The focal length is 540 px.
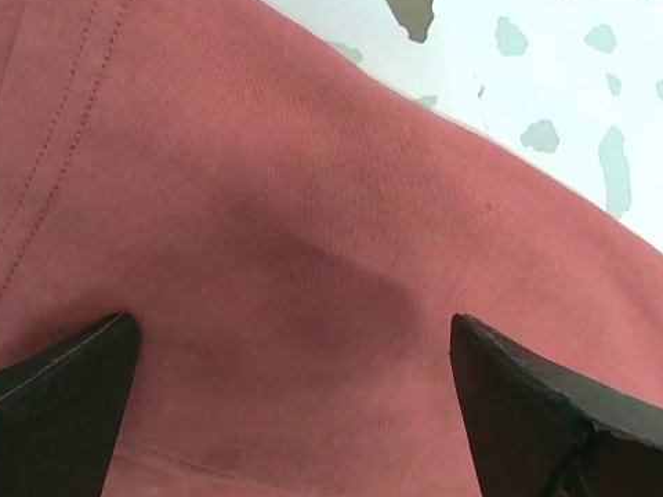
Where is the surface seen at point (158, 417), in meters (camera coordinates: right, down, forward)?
(-0.051, 0.050, 0.158)

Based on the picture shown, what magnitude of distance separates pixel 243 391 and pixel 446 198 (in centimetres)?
8.5

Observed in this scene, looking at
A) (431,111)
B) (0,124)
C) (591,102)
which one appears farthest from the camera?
(591,102)

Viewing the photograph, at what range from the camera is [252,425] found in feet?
0.548

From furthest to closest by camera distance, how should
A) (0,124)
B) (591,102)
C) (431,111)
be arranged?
(591,102), (431,111), (0,124)

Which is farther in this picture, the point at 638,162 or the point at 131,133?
the point at 638,162

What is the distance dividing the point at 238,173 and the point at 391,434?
0.100m

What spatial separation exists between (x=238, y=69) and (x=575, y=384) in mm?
112

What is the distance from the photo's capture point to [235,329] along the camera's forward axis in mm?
158

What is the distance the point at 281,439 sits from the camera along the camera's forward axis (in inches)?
6.72

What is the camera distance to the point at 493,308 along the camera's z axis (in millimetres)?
178

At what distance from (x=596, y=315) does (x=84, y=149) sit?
0.172m

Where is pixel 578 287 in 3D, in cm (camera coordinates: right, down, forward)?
(8.4, 1.3, 18.4)

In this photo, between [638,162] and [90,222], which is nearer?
[90,222]

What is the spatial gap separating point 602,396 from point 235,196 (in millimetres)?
99

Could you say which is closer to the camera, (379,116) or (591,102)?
(379,116)

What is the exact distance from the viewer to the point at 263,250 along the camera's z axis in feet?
0.499

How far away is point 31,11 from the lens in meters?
0.129

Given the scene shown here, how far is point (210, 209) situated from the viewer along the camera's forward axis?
0.480ft

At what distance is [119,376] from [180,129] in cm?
6.6

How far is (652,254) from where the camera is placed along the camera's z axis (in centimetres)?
19.5

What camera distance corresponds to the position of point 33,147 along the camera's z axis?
0.137m

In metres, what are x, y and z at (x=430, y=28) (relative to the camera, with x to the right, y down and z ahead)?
(0.030, -0.066, 0.161)
